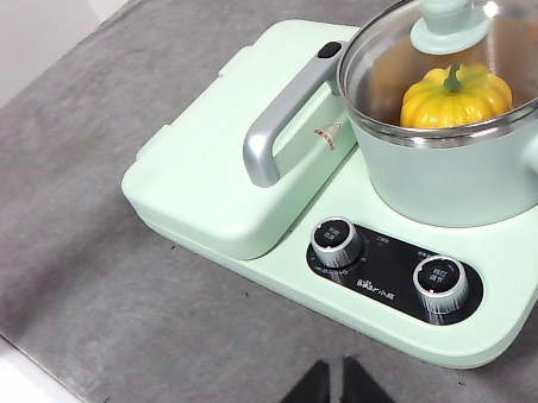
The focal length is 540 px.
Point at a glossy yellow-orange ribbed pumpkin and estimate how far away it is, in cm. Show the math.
Location: (455, 99)
Endpoints: (401, 103), (511, 89)
Span in the image = sqrt((511 - 401)**2 + (103 - 89)**2) = 111 px
Real span ~ 7.9 cm
Distance from the camera = focal length * real span / span in the image = 540 * 7.9 / 111 = 38.4 cm
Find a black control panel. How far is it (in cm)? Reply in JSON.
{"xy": [386, 277], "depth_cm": 36.7}
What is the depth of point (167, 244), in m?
0.534
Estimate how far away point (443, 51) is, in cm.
34.3
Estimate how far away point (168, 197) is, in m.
0.440
